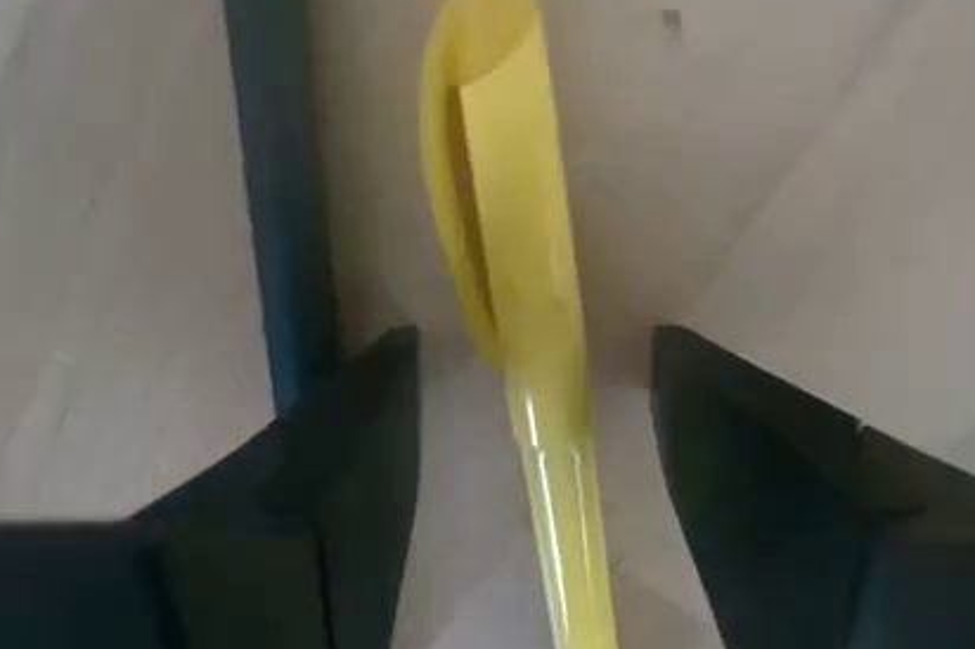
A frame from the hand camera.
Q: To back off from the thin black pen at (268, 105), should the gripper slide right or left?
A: right
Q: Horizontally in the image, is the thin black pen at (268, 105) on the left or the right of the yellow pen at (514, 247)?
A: left
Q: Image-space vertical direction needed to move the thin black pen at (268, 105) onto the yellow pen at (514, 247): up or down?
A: down
